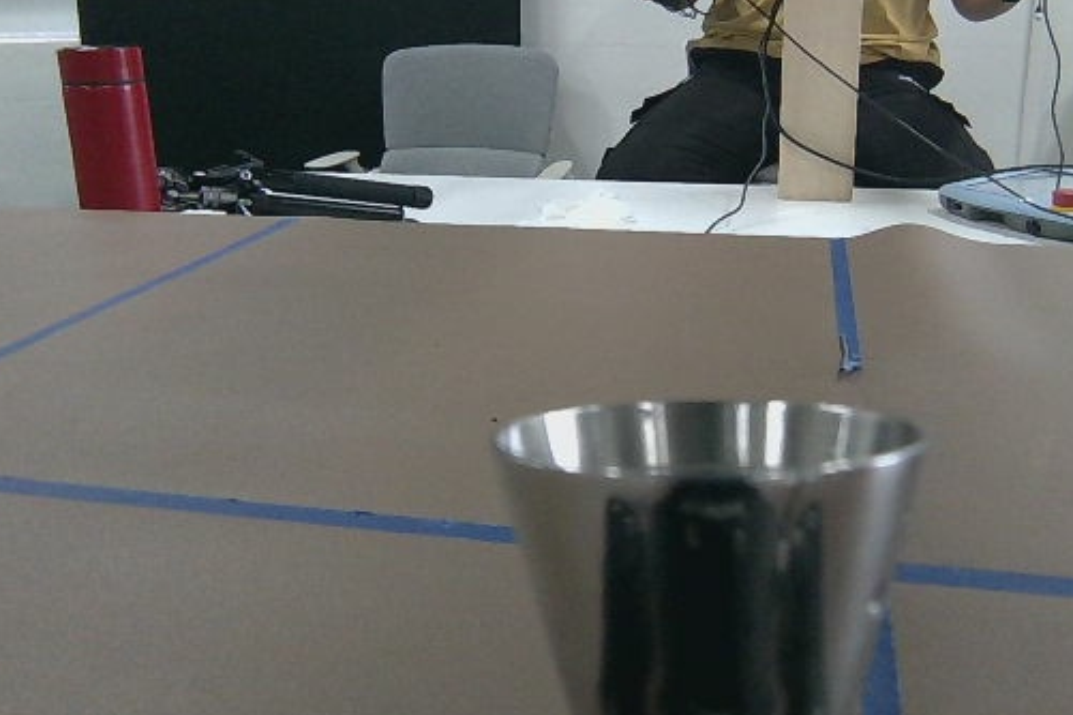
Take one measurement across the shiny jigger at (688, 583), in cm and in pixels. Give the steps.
True span ≈ 6.6 cm
Endpoints: (534, 583), (887, 583)
Span in pixels = 887 - 534 = 353 px
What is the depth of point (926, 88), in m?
1.66
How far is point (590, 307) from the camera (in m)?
0.55
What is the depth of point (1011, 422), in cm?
40.1
